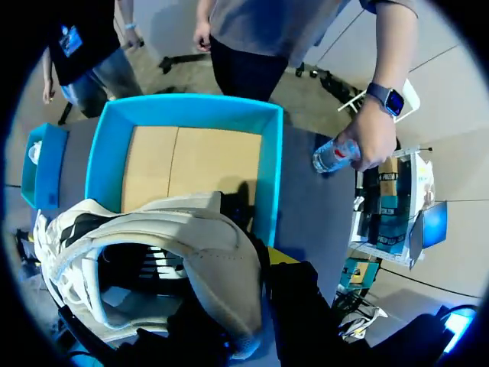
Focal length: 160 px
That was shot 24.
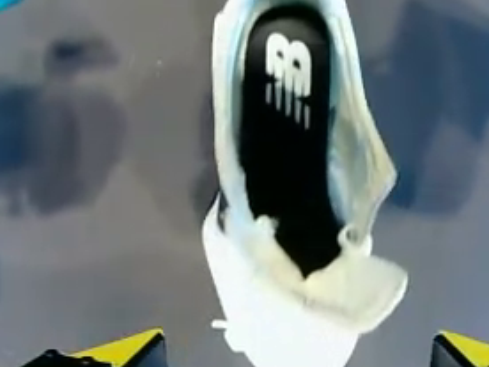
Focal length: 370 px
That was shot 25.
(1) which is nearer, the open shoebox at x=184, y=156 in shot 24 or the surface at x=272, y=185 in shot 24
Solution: surface at x=272, y=185 in shot 24
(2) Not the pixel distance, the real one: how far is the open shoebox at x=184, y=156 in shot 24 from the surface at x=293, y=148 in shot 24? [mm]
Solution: 278
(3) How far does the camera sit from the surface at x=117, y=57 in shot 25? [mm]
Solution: 262
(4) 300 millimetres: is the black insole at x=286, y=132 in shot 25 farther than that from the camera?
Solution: No.
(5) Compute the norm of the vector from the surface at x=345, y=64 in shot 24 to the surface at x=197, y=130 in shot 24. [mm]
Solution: 1706
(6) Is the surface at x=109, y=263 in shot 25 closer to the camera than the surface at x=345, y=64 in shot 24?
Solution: Yes.
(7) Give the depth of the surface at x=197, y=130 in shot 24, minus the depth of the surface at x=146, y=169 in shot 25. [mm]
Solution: 85
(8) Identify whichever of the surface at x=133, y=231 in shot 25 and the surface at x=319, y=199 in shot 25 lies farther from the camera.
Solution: surface at x=133, y=231 in shot 25
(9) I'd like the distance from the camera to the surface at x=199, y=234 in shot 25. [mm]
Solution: 281
